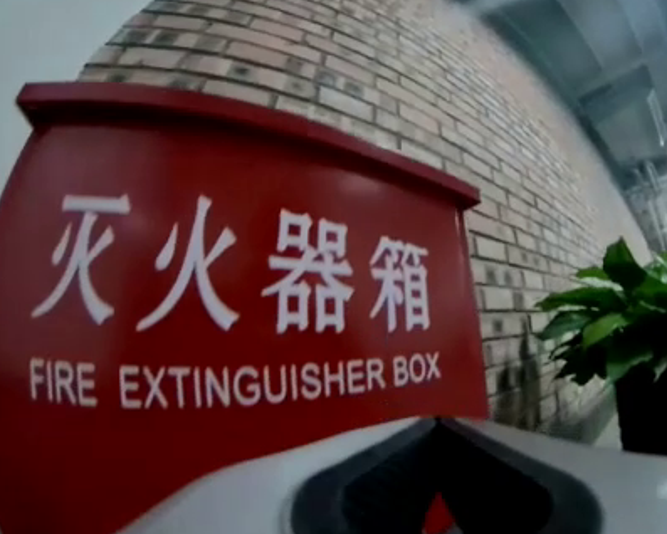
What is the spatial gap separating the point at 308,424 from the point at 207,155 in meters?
0.154

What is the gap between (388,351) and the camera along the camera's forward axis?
0.146m

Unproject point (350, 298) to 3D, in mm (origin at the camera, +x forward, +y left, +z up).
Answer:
(148, -9, -18)

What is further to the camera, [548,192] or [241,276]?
[548,192]

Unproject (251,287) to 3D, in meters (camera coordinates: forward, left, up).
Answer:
(0.133, 0.042, -0.010)

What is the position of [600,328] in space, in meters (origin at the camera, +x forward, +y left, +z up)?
(0.206, -0.347, -0.077)

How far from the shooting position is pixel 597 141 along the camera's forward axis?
170.5cm

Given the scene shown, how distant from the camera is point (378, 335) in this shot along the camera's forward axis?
147 mm

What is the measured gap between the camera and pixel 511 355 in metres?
0.432

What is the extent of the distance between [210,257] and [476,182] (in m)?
0.611

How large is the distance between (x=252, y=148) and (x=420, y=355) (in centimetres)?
16.6

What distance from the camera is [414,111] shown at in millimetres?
530

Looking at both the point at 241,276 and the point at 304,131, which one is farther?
the point at 304,131

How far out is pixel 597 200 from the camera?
3.564 ft

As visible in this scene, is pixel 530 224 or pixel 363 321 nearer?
pixel 363 321

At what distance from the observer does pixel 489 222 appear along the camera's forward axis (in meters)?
0.521

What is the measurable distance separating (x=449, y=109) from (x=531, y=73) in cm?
156.1

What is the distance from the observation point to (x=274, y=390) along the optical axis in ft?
0.400

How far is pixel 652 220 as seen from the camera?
6.075 ft

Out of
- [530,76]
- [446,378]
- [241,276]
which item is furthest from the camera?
[530,76]

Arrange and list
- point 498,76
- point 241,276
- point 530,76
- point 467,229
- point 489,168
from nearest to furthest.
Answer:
point 241,276, point 467,229, point 489,168, point 498,76, point 530,76

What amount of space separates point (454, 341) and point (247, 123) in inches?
7.79

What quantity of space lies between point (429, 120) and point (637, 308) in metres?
0.579
